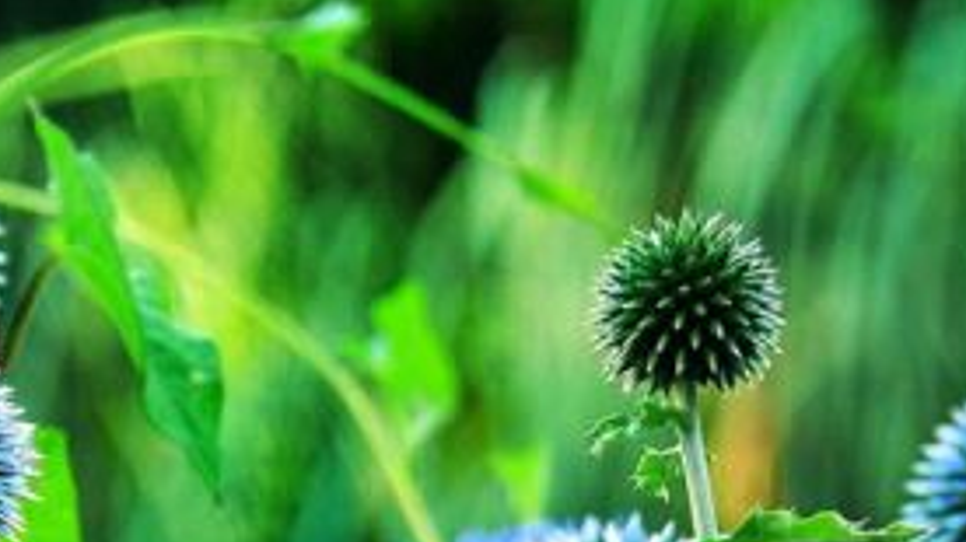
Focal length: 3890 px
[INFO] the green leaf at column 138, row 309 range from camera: 0.502 metres
